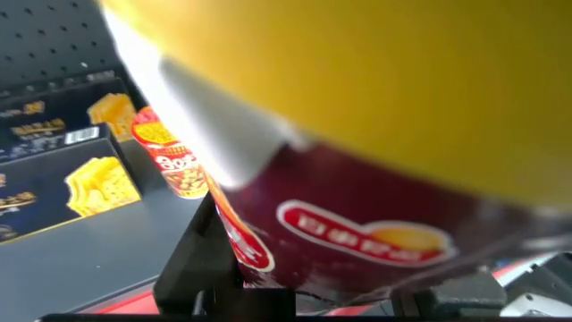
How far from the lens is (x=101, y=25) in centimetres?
35.7

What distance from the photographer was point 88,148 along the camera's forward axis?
0.28m

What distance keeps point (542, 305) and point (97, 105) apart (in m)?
0.61

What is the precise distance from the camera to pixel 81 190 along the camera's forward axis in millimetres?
307

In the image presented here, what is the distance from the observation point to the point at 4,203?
278mm

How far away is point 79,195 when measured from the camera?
30.9 centimetres

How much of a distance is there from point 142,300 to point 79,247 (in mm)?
96

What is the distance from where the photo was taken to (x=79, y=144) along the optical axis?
278 millimetres

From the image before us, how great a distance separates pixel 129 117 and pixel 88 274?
0.21 m

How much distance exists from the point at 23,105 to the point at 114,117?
3.71 inches

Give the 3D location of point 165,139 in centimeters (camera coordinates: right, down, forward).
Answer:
(-11.8, -2.4, 28.2)

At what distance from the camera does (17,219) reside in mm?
295

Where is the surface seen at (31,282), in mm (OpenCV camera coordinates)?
(-251, 115, 282)

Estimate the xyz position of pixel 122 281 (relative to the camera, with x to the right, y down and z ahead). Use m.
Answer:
(-0.163, 0.114, 0.285)

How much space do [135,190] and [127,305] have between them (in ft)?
0.41

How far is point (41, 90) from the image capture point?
1.134 feet

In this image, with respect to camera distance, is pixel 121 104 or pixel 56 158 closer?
pixel 56 158

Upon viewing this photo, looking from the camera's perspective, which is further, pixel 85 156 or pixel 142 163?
pixel 142 163

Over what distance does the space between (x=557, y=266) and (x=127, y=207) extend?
56.4cm

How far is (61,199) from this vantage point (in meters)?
0.30
